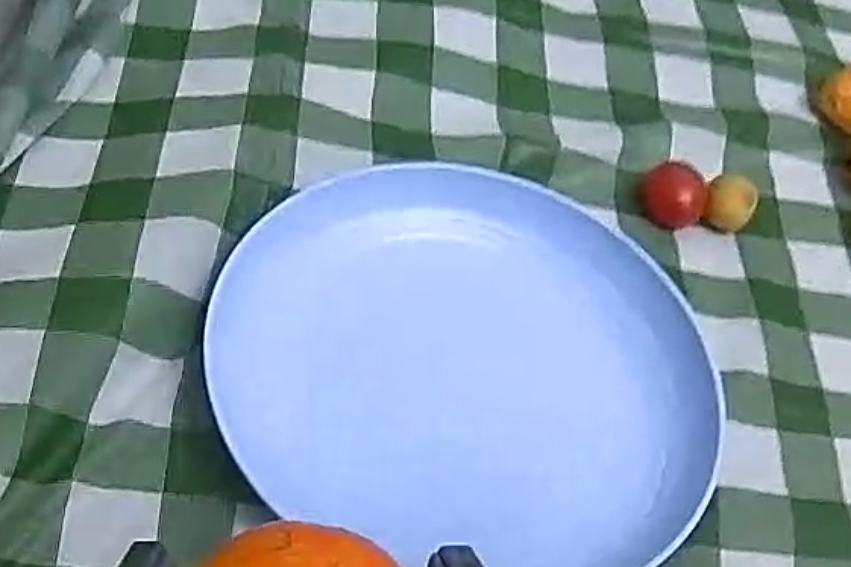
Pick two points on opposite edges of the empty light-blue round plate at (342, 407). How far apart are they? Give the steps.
True span ≈ 19.7 cm
Edges: (224, 267), (714, 485)
Apparent span = √((714 - 224)² + (485 - 267)²) = 536 px
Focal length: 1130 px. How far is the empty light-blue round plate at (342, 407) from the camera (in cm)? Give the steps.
Depth = focal length · true span / apparent span = 1130 · 19.7 / 536 = 41.5 cm
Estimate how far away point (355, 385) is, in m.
0.414
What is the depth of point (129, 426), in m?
0.391
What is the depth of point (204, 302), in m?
0.418
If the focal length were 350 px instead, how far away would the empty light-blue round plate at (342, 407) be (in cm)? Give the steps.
Depth = focal length · true span / apparent span = 350 · 19.7 / 536 = 12.9 cm
